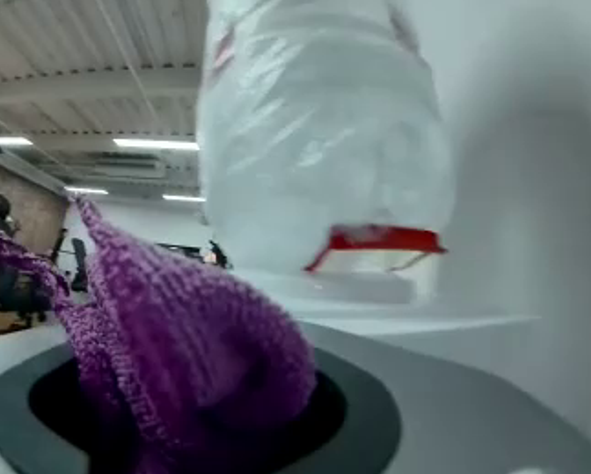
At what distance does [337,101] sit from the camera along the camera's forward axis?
0.168 meters

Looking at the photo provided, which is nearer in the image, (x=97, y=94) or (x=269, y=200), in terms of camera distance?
(x=269, y=200)

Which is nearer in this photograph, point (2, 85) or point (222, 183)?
point (222, 183)

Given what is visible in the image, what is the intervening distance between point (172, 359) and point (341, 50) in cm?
19.9

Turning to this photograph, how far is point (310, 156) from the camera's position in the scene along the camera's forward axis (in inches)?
6.62

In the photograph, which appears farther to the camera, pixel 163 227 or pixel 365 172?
pixel 163 227

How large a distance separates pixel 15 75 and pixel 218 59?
4.288 metres

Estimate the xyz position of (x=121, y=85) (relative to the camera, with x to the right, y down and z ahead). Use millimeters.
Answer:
(-1902, -1732, 2380)

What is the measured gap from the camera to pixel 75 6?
1373mm

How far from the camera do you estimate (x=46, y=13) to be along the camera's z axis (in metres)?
1.310

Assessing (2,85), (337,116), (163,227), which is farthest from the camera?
(163,227)

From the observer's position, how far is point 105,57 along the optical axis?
211.2 cm

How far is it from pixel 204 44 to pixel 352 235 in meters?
2.915

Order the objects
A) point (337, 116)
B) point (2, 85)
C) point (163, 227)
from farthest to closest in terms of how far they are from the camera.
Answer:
point (163, 227)
point (2, 85)
point (337, 116)

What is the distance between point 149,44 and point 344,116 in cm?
302.8

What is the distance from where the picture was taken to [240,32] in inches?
7.41

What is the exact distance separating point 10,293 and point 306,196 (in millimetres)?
2057

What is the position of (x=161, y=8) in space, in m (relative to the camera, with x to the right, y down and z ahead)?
(-1.024, -1.994, 1.678)

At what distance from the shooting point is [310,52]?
16.7cm

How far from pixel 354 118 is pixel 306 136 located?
32mm

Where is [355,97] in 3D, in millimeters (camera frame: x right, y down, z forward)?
(43, -86, 170)

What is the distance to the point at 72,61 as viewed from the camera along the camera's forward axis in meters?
2.016

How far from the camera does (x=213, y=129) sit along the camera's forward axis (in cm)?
20.3
